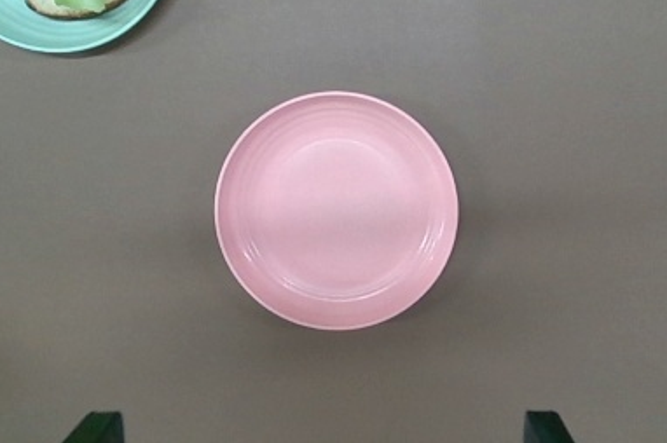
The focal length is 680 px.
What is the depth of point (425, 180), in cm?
56.6
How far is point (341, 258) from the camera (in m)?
0.580
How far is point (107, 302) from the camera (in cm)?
59.1
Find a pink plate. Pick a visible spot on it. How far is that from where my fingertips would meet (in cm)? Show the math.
Where the fingertips would meet: pixel (326, 427), depth ≈ 16.4 cm
Pink plate: pixel (337, 189), depth ≈ 57.3 cm
Forward = object depth - fingertip depth = 57.3 - 16.4 = 40.9 cm
Right of the fingertips ≈ -1.6 cm
Down from the fingertips ≈ -4.7 cm
Distance = √(forward² + right² + down²) = √(40.9² + (-1.6)² + (-4.7)²) = 41.2 cm
